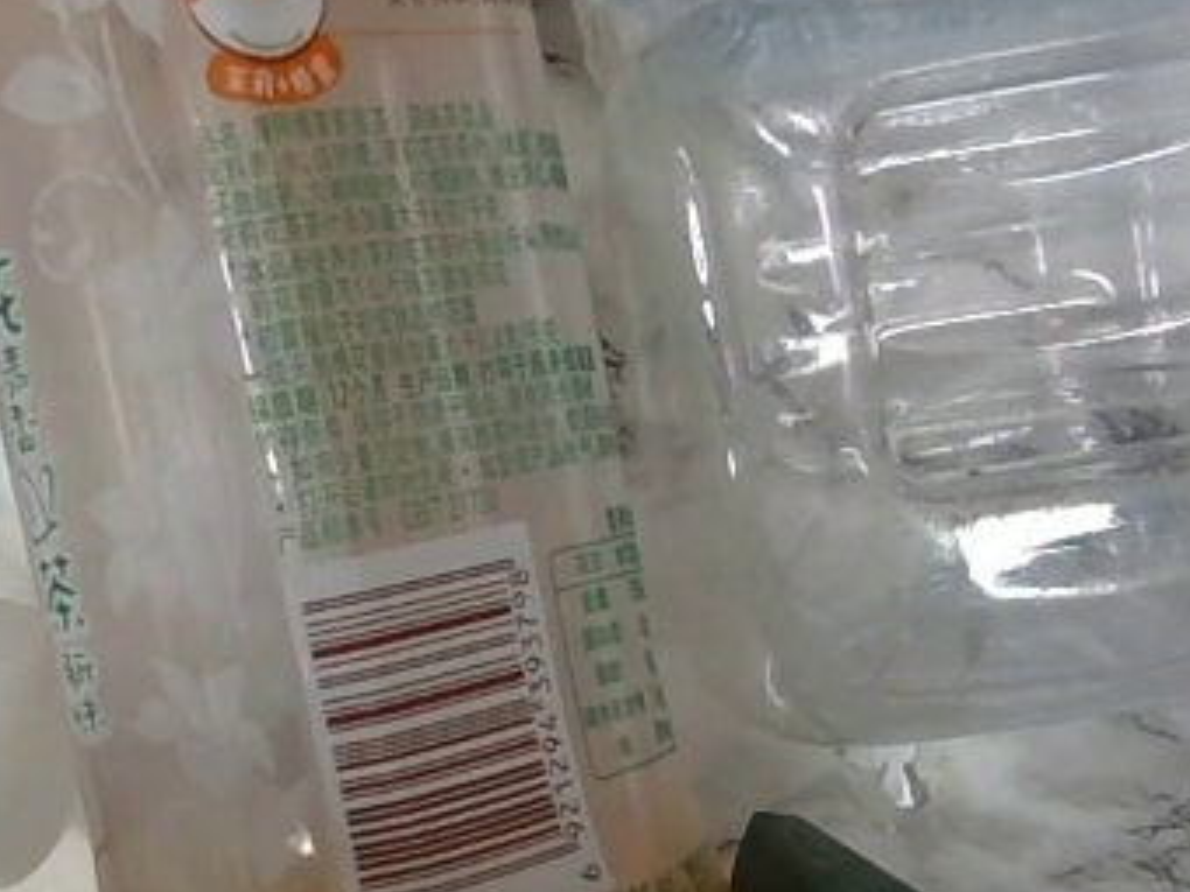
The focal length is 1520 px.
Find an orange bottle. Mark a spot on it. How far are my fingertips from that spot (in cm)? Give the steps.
Where the fingertips would meet: pixel (333, 848), depth ≈ 14.9 cm
Orange bottle: pixel (222, 22), depth ≈ 11.8 cm
Forward = object depth − fingertip depth = 11.8 − 14.9 = -3.1 cm
Right of the fingertips ≈ -0.7 cm
Down from the fingertips ≈ -6.8 cm
Straight-line distance = √(forward² + right² + down²) = √((-3.1)² + (-0.7)² + (-6.8)²) = 7.5 cm
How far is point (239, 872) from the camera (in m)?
0.124
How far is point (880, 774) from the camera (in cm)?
18.4
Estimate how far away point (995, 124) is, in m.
0.120
